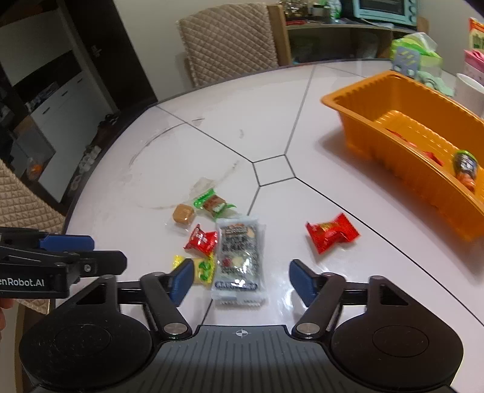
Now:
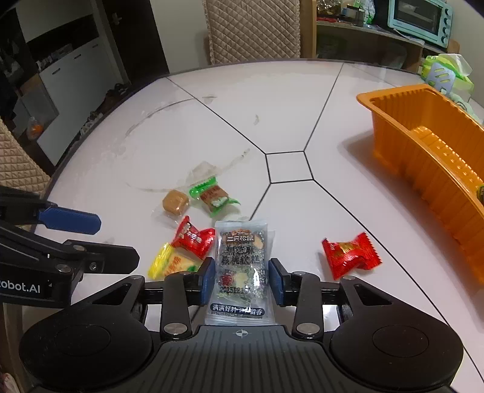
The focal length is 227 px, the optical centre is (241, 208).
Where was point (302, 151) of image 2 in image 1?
[284, 155]
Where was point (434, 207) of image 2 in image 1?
[407, 181]
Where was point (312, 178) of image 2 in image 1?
[294, 176]
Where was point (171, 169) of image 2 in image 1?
[175, 187]
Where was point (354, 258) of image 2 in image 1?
[334, 234]
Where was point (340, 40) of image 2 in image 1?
[313, 39]
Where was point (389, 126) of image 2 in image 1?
[353, 121]
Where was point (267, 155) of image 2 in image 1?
[254, 163]
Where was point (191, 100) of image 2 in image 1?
[182, 124]
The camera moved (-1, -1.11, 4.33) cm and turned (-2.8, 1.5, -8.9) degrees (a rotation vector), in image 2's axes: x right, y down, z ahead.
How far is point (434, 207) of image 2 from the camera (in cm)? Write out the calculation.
Same point in image 1: (407, 181)
Lens distortion: too large to triangulate
Estimated depth ~ 17.5 cm
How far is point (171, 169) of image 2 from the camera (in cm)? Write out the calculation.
Same point in image 1: (175, 187)
Lens distortion: small
Corrected for the turn = (175, 187) rotated by (2.8, -1.5, 8.9) degrees = (173, 165)
Disparity in y = 165 - 169 = -4 px, too small to triangulate
Estimated depth ~ 25.8 cm
